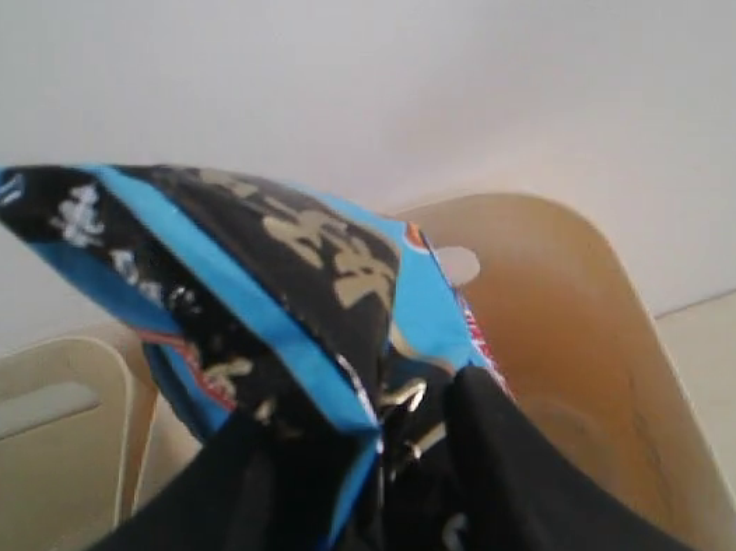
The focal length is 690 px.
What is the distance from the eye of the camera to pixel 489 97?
0.265 meters

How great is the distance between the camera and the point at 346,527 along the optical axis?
0.247ft

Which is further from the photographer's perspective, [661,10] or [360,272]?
[661,10]

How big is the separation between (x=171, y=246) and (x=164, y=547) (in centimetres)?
3.4

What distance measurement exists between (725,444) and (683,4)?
0.202 m

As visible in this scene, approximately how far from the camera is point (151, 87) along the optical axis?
0.242 m

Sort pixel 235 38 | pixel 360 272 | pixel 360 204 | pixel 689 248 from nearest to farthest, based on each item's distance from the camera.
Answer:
pixel 360 272, pixel 235 38, pixel 360 204, pixel 689 248

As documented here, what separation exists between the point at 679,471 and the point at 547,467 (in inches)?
5.87

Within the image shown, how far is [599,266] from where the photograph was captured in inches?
9.72

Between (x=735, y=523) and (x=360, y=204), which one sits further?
(x=360, y=204)

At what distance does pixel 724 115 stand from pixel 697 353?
0.132 metres

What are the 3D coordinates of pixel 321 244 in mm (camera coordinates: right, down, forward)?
(-7, -5, 103)

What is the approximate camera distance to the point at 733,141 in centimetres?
30.0

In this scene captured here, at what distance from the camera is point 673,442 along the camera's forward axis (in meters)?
0.205

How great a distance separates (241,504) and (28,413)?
34.1 cm

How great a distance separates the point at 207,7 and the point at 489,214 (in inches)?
5.24

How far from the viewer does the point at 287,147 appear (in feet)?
0.887

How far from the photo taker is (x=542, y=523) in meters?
0.067

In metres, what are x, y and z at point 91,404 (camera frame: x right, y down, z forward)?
(-0.141, 0.066, 0.360)

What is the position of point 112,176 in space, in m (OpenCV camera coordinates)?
(-0.031, -0.012, 0.084)

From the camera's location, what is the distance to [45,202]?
3.21 inches

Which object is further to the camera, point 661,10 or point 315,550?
point 661,10

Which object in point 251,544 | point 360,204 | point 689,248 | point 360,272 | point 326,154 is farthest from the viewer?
point 689,248
